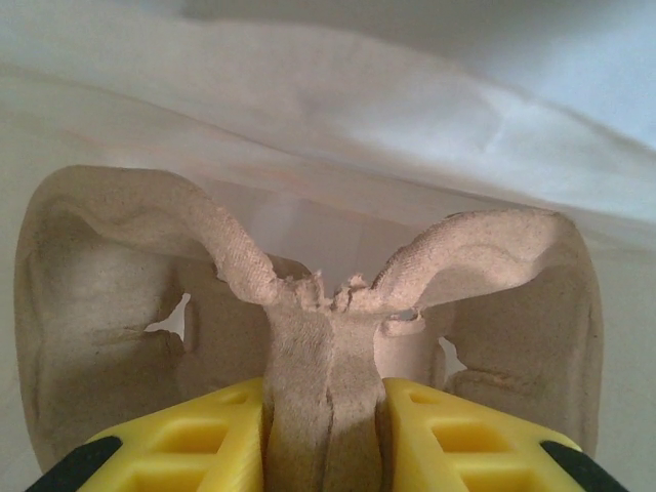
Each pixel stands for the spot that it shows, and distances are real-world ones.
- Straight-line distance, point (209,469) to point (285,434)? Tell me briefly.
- The estimated distance from point (285,434) to point (209,469) is 1.6 centimetres.
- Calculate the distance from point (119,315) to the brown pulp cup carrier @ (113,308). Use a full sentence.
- The distance from point (119,315) to the brown pulp cup carrier @ (113,308) is 0.3 centimetres.
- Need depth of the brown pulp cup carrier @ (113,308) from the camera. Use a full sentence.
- Seen from the camera, the brown pulp cup carrier @ (113,308) lies at a depth of 11.8 centimetres.
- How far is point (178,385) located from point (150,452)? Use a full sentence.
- Measured in 3D, the distance from point (178,385) to point (150,452) is 7.7 centimetres.
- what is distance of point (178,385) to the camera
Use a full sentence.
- In this image, the depth of point (178,385) is roughly 13.3 centimetres.
